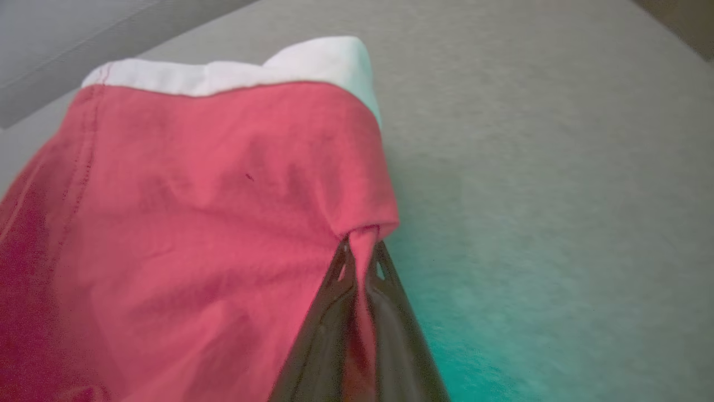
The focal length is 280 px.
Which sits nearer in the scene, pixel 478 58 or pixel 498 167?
pixel 498 167

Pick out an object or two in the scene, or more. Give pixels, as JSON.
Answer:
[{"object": "red garment", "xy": [195, 196]}]

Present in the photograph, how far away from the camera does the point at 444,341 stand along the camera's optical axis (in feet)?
0.357

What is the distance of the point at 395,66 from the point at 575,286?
0.147 m

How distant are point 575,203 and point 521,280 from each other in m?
0.044

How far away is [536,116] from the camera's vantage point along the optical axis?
137 millimetres

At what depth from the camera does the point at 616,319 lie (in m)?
0.102

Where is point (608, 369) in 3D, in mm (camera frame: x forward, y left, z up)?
(97, -93, -54)

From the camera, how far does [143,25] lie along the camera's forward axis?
34.1 cm

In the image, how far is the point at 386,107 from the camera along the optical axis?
0.154 meters

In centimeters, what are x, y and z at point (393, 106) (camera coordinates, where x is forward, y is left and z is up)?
(15.3, -2.0, 6.5)

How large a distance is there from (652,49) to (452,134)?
13.1 centimetres

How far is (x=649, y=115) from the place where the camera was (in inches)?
5.11

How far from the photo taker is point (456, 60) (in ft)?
0.523

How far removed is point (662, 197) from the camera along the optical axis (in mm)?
115

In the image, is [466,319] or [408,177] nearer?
[466,319]

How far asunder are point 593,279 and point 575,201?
0.113ft

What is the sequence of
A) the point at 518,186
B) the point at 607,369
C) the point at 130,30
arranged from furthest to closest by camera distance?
1. the point at 130,30
2. the point at 518,186
3. the point at 607,369
